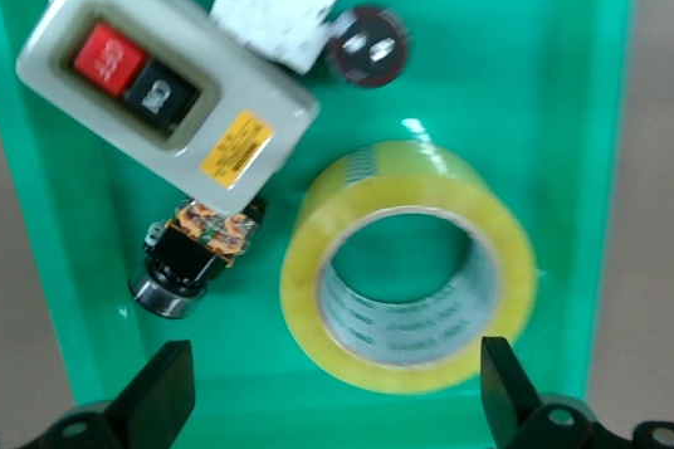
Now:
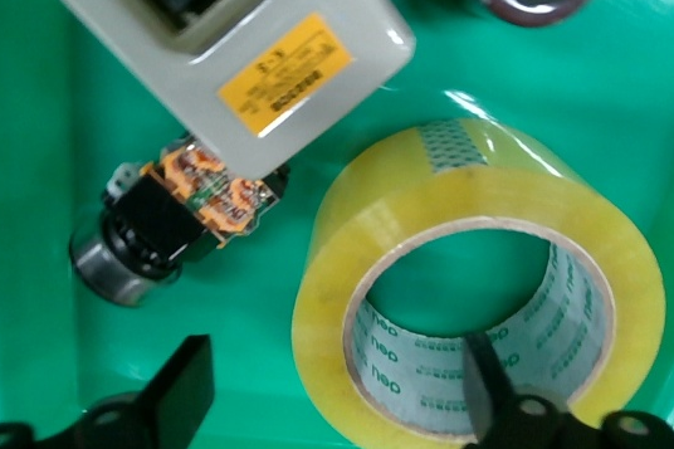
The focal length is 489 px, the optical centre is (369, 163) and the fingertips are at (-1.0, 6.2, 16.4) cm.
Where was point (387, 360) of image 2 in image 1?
[364, 324]
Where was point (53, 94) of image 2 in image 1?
[99, 189]
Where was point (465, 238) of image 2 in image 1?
[391, 225]
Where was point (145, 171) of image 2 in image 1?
[167, 225]
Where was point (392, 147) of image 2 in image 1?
[329, 173]
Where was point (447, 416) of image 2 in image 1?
[409, 353]
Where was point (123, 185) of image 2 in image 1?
[156, 237]
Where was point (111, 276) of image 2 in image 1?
[160, 299]
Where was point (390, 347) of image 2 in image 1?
[366, 315]
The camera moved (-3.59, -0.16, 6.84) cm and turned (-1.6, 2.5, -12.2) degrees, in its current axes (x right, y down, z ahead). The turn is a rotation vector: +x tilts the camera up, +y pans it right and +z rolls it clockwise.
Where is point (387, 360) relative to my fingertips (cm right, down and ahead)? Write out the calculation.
Match in image 1: (364, 324)
Lens distortion: small
With the camera's turn undone = (364, 324) rotated by (1.6, -2.5, 12.2) degrees = (311, 303)
Disparity in x = 311 − 387 = -76 px
Pixels from centre = 311 − 369 = -58 px
Depth = (focal length × move right − pixels from centre × move ahead) ÷ disparity = (489 × (-3.59) − (-58) × 6.84) ÷ (-76) = (-1755.51 − (-396.72)) ÷ (-76) = -1358.79 ÷ (-76) = 17.9 cm
Right of the camera = (x − centre x) × depth ÷ focal length = (387 − 369) × 17.9 ÷ 489 = 0.7 cm
Down from the camera = (y − centre y) × depth ÷ focal length = (360 − 163) × 17.9 ÷ 489 = 7.2 cm
Offset = (right, down, depth) − fingertips = (0.7, 7.2, 17.9) − (-1.0, 6.2, 16.4) = (1.7, 1.0, 1.5) cm
Between the fingers? maybe
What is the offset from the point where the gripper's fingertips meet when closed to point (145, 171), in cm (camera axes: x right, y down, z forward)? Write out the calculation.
Match in image 1: (167, 225)
Lens distortion: small, but the point shifts too little to triangulate reliably
Depth by eye ≈ 14.8 cm
Right of the camera = (x − centre x) × depth ÷ focal length = (145 − 369) × 14.8 ÷ 489 = -6.8 cm
Down from the camera = (y − centre y) × depth ÷ focal length = (171 − 163) × 14.8 ÷ 489 = 0.2 cm
Offset = (right, down, depth) − fingertips = (-6.8, 0.2, 14.8) − (-1.0, 6.2, 16.4) = (-5.8, -6.0, -1.6) cm
Between the fingers? no
